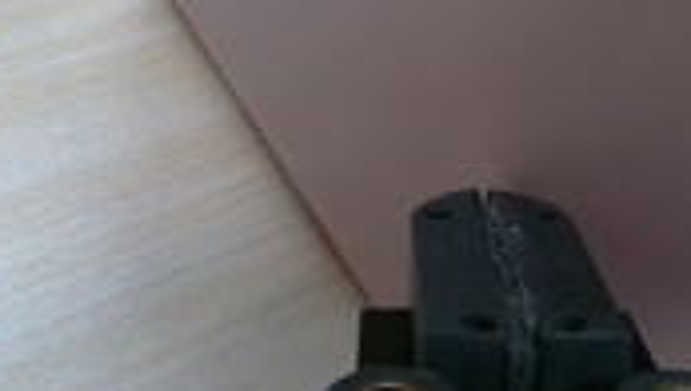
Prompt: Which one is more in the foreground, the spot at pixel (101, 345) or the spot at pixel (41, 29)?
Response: The spot at pixel (101, 345)

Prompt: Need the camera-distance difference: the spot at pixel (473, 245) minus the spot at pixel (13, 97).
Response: -7.1 cm

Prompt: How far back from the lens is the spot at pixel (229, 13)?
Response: 15.8 cm

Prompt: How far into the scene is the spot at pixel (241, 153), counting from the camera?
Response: 16.9 cm

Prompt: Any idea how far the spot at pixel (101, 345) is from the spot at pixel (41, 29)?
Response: 6.7 cm

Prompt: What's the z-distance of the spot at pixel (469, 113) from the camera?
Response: 9.8 cm

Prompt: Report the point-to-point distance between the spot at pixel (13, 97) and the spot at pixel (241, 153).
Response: 4.2 cm

